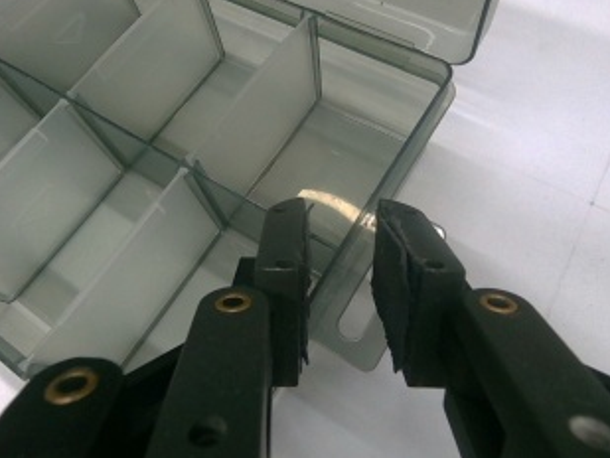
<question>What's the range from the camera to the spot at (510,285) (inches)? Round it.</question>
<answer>About 5 inches.</answer>
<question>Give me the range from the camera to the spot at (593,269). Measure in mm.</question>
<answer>About 137 millimetres.</answer>
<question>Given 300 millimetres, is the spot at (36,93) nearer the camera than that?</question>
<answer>Yes.</answer>
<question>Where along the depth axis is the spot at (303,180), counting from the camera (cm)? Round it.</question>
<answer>About 16 centimetres.</answer>
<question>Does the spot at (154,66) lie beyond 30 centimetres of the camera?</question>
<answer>No.</answer>
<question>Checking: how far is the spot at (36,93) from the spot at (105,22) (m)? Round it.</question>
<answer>About 0.06 metres.</answer>
